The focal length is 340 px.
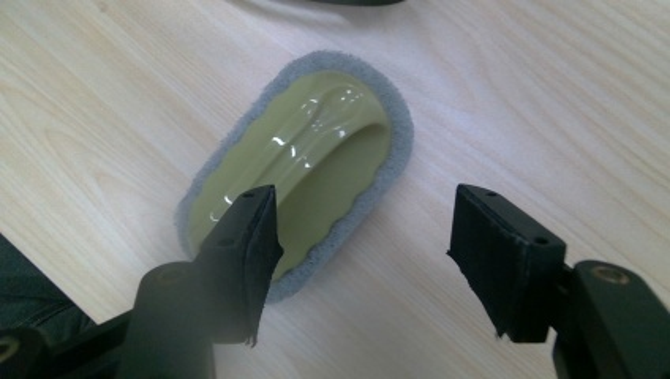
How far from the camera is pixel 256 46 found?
19.3 cm

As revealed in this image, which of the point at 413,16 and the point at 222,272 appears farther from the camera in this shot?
the point at 413,16

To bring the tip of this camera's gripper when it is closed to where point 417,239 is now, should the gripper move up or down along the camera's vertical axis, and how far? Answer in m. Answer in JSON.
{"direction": "down", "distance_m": 0.021}

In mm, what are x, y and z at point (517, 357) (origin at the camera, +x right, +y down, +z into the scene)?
(101, 93, 187)

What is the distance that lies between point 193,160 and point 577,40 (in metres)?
0.217

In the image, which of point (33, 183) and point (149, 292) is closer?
point (149, 292)

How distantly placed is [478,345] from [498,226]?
14.2 centimetres

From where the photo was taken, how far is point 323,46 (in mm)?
189

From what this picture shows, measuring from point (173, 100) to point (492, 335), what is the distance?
0.736 feet

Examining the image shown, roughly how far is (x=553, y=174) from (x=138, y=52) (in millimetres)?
243

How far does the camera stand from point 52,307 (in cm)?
31.9

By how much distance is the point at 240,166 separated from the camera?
0.142 metres

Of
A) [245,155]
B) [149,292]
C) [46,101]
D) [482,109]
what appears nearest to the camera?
[149,292]

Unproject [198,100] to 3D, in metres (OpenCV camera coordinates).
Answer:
(-0.078, -0.051, 0.197)

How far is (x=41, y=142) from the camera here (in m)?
0.208

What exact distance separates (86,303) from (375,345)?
0.581 feet

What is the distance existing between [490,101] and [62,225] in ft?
0.853

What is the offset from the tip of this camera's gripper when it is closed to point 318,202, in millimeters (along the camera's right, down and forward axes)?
(-16, 0, 49)

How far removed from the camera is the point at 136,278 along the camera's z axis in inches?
8.10

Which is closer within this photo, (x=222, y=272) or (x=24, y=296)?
(x=222, y=272)

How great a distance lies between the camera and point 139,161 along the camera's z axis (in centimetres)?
20.2

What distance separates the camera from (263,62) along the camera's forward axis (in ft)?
0.632

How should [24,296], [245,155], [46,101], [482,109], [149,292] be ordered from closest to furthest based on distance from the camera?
[149,292] < [245,155] < [482,109] < [46,101] < [24,296]

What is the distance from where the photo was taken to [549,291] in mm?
70

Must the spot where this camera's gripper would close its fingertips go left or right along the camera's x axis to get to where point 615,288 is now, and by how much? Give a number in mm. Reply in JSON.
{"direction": "right", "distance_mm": 42}

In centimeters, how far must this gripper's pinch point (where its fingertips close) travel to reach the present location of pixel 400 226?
8.4

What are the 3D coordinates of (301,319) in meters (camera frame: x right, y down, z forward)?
(-0.019, 0.076, 0.199)
